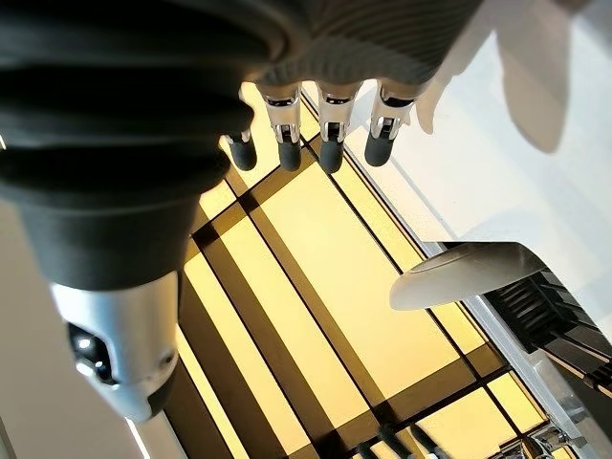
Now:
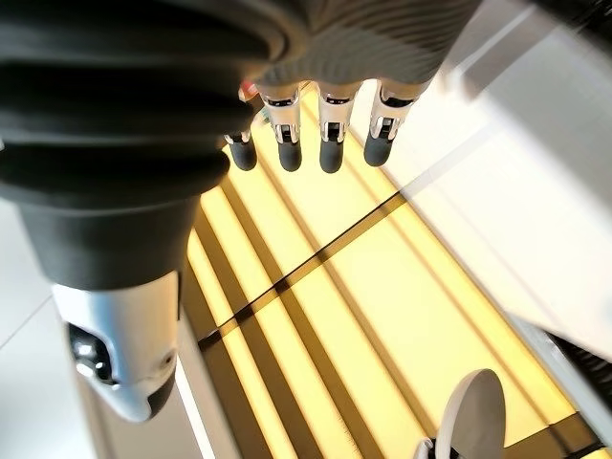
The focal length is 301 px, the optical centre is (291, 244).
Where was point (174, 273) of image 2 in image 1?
on the gripper
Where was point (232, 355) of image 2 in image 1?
hidden
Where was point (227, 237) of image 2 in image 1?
hidden
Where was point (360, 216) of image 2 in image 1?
hidden
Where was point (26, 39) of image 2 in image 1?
on the gripper
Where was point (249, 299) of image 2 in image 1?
hidden
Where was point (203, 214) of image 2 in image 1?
hidden
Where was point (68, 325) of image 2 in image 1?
on the gripper
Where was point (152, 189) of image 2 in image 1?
on the gripper
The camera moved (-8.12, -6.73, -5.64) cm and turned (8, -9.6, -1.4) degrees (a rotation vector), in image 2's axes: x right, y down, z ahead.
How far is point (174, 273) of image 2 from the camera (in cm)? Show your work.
In image 1: it moves with the camera, so can't triangulate
Estimated depth ≈ 7.7 cm
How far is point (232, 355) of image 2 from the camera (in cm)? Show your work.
In image 1: hidden, so can't triangulate
Estimated depth ≈ 93.6 cm
